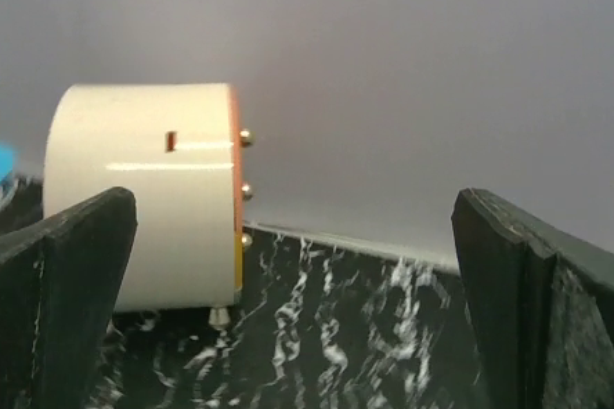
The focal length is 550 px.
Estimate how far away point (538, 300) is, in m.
0.096
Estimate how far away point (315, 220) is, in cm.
78.7
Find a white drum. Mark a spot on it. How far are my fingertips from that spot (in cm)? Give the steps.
Where the fingertips would meet: pixel (293, 197), depth ≈ 14.9 cm
White drum: pixel (144, 188), depth ≈ 48.0 cm
Ahead = object depth - fingertip depth = 48.0 - 14.9 = 33.1 cm
Right of the fingertips ≈ -15.0 cm
Down from the fingertips ≈ 2.9 cm
Straight-line distance = sqrt(ahead^2 + right^2 + down^2) = sqrt(33.1^2 + (-15.0)^2 + 2.9^2) = 36.5 cm
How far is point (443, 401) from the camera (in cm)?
57.2
